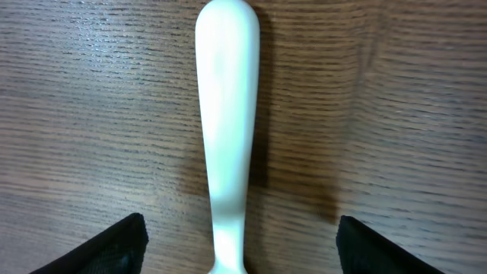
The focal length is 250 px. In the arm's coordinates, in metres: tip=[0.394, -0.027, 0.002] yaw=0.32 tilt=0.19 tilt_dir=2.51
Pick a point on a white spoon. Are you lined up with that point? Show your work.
White spoon: pixel (227, 23)
Going straight down, the gripper lands at: (243, 214)
Gap right in the image ~ -0.005 m
Gap up in the image ~ 0.073 m
Image right, in the arm's axes = (cos(yaw), sin(yaw)) = (cos(0.32), sin(0.32)) = (0.949, 0.315)
Image up, in the arm's axes = (-sin(yaw), cos(yaw)) = (-0.315, 0.949)
Move = gap right * image right + gap up * image up = -0.005 * (0.949, 0.315) + 0.073 * (-0.315, 0.949) = (-0.028, 0.068) m
Goal = tip + move = (0.394, -0.027) + (-0.028, 0.068) = (0.366, 0.041) m
Length of the move = sqrt((-0.028)**2 + 0.068**2) = 0.074 m
Lined up (within 0.02 m)? 0.074 >= 0.02, so no
